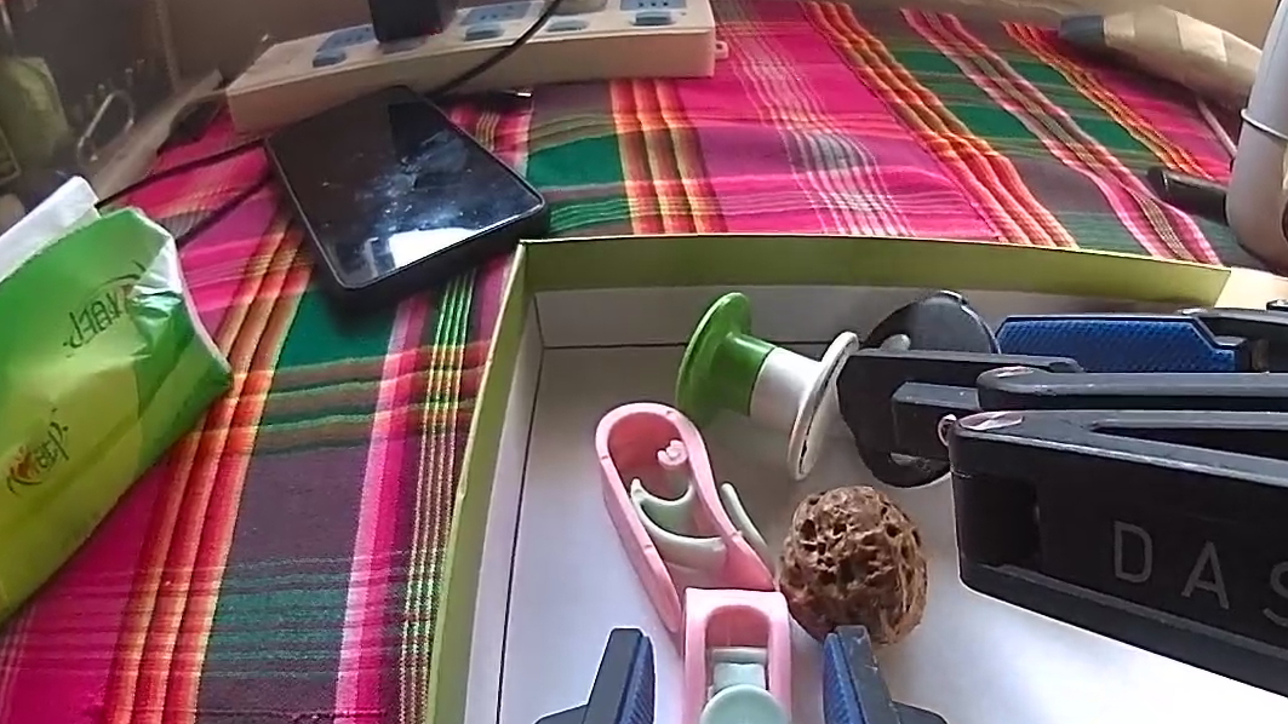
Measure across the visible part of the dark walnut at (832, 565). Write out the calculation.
Physical size: about 2.6 cm
Endpoints: (782, 565), (926, 565)
Apparent size = 926 - 782 = 144 px
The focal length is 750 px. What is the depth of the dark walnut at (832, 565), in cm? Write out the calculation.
Depth = focal length * physical size / apparent size = 750 * 2.6 / 144 = 13.5 cm
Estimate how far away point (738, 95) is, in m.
0.311
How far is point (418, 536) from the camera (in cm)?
15.8
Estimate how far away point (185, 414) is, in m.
0.167
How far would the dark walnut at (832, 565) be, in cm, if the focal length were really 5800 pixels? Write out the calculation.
Depth = focal length * physical size / apparent size = 5800 * 2.6 / 144 = 104.7 cm
